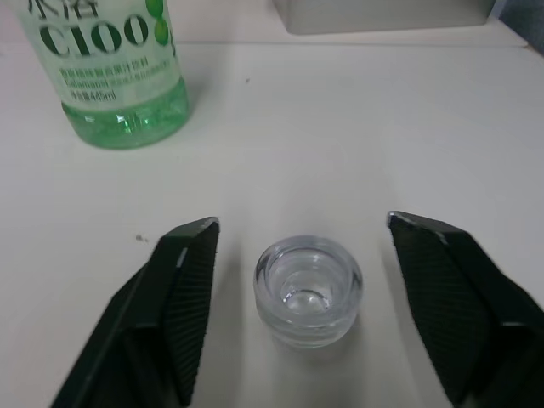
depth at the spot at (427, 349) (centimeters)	8
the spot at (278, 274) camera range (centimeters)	10
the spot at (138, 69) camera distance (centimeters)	15
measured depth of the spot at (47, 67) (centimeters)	14
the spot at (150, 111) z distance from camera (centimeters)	16
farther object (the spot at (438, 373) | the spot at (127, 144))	spot at (127, 144)
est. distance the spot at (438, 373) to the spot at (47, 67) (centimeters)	18
